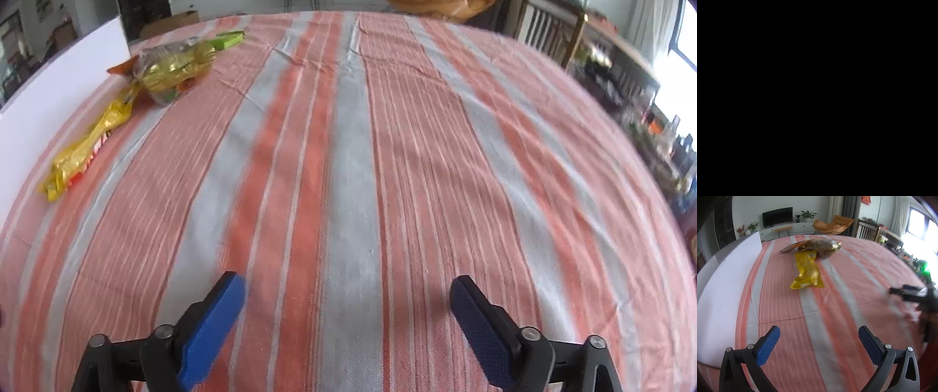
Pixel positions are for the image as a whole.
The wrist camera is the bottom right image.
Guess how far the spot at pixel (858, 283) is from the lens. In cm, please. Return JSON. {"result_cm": 20.9}
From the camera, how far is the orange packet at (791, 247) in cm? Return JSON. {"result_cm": 26.8}
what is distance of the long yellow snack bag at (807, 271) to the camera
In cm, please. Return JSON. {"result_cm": 19.1}
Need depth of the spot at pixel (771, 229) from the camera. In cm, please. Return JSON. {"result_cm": 164.7}
